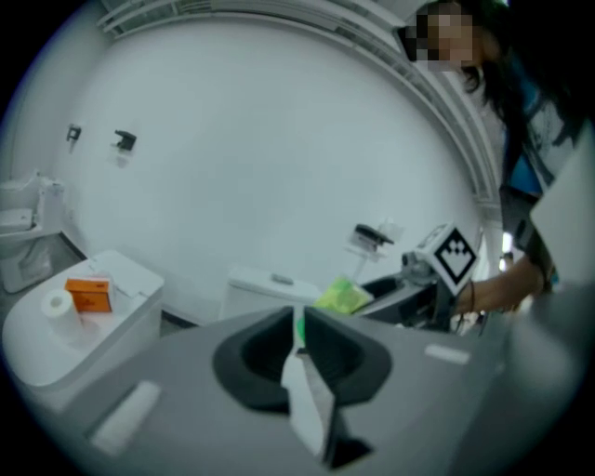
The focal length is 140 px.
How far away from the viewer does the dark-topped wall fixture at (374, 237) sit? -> It's roughly 0.877 meters from the lens.
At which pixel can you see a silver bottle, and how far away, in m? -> I can't find the silver bottle in this picture.
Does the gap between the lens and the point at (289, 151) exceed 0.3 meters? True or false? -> true
